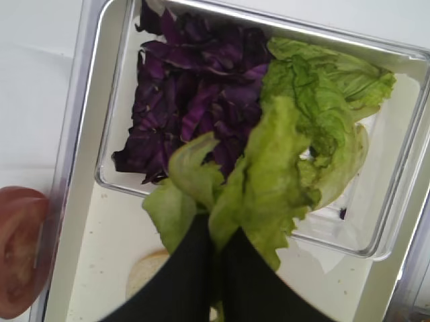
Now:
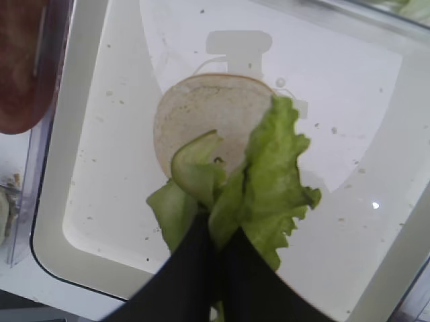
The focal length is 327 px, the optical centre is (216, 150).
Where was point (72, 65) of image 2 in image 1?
[62, 255]
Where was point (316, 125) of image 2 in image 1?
hidden
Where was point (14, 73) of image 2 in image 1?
[18, 276]
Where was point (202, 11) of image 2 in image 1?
hidden
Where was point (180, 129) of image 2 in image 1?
hidden
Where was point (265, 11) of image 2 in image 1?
hidden
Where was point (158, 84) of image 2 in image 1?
[128, 258]
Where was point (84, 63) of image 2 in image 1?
[71, 250]
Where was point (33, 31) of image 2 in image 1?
[32, 242]
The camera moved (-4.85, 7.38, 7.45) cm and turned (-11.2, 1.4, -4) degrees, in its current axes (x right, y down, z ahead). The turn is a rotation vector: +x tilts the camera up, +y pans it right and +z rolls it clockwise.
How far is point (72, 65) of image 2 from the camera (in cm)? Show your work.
Match in image 1: (62, 255)
Lens distortion: small
Without the rotation = (62, 255) rotated by (11.2, -1.4, 4) degrees = (54, 178)
Parallax in y = 178 - 65 = 113 px
Pixels from centre = 178 - 150 = 28 px
Depth = (focal length * move down - pixels from centre * move ahead) / parallax = (327 * 7.38 - 28 * 7.45) / 113 = (2413.26 - 208.6) / 113 = 2204.66 / 113 = 19.5 cm
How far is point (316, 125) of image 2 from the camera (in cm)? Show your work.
Match in image 1: hidden, so can't triangulate
Estimated depth ≈ 21.6 cm
